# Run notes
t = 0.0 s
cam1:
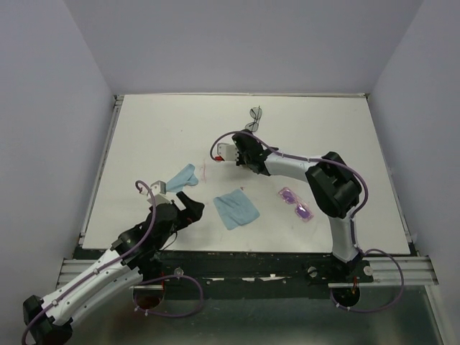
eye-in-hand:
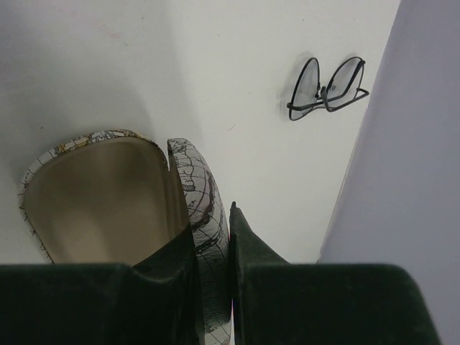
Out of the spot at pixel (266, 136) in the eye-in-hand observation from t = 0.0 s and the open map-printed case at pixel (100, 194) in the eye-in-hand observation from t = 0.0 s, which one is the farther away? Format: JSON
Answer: {"estimate": "spot at pixel (266, 136) in the eye-in-hand observation from t = 0.0 s"}
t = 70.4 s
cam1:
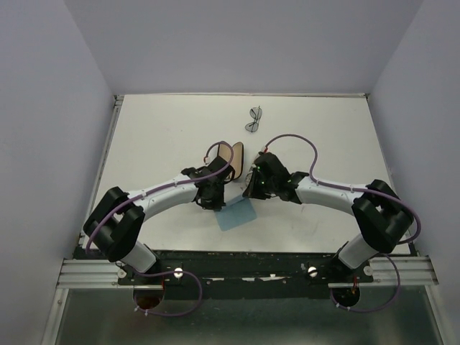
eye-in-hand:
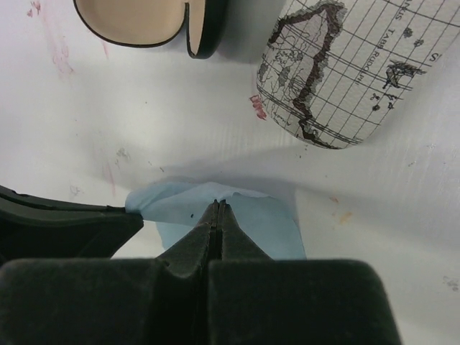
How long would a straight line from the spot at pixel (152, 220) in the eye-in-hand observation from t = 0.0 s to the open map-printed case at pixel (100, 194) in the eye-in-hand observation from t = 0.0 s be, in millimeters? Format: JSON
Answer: {"estimate_mm": 31}
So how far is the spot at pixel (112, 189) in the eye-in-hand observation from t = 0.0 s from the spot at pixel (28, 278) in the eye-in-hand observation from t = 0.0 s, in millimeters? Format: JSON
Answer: {"estimate_mm": 98}
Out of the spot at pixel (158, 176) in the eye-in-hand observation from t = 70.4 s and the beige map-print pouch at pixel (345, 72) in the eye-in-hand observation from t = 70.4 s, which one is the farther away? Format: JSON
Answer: {"estimate": "spot at pixel (158, 176) in the eye-in-hand observation from t = 70.4 s"}
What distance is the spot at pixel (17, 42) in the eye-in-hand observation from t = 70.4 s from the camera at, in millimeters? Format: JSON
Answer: {"estimate_mm": 277}
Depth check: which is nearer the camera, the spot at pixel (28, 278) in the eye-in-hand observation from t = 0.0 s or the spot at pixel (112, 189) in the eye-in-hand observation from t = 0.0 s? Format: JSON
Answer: {"estimate": "spot at pixel (28, 278) in the eye-in-hand observation from t = 0.0 s"}
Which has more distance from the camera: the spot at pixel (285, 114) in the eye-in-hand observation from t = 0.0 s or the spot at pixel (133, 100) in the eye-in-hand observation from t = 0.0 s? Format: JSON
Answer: {"estimate": "spot at pixel (285, 114) in the eye-in-hand observation from t = 0.0 s"}
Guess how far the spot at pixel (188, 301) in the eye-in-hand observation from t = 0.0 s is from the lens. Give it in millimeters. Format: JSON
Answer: {"estimate_mm": 67}
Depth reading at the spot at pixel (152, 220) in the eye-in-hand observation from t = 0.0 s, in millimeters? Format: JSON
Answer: {"estimate_mm": 145}
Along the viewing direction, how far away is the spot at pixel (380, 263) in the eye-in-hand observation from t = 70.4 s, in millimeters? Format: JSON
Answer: {"estimate_mm": 159}
